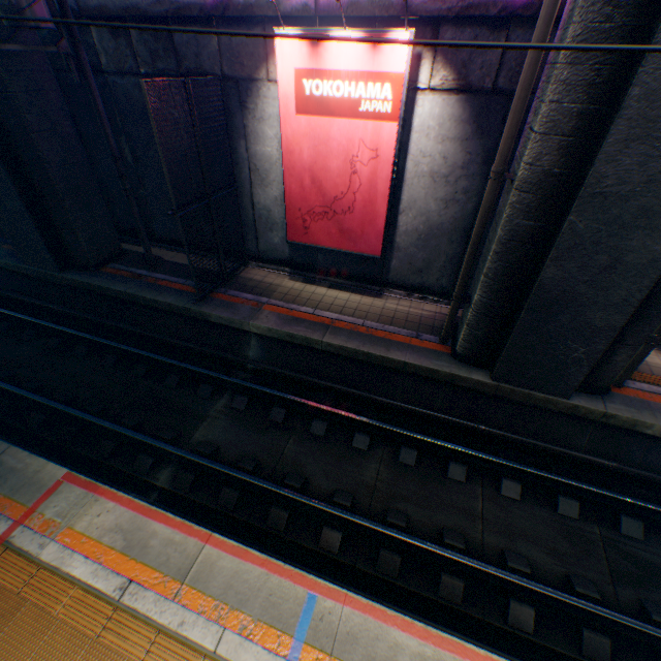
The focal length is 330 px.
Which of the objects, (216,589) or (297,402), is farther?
(297,402)

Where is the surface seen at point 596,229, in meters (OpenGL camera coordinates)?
(3.93, 1.49, -4.89)

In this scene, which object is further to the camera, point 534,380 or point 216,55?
point 216,55

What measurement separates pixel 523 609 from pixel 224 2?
12.2 meters

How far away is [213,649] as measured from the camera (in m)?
3.76

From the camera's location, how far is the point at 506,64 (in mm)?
6105

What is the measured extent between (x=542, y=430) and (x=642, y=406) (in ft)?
6.19

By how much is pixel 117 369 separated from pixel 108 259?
409 centimetres

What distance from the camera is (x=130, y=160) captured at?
10.1 m

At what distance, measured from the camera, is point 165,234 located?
449 inches

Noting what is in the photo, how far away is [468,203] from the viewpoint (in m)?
7.73

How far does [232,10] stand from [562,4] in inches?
241

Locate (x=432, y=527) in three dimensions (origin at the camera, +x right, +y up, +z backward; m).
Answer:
(1.83, -3.55, -5.96)

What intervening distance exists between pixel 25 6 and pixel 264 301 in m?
7.04

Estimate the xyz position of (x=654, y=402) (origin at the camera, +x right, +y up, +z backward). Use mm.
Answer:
(6644, -1473, -6781)

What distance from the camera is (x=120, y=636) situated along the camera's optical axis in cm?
381

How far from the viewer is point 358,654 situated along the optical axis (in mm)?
3771

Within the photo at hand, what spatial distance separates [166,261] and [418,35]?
9047mm

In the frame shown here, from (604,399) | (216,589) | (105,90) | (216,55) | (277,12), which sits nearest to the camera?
(216,589)

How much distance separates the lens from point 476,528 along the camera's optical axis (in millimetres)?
5969

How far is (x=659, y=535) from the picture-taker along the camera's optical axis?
5.96 metres

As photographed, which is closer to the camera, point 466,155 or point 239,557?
point 239,557

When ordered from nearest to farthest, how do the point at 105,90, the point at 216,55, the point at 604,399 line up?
the point at 604,399 < the point at 216,55 < the point at 105,90
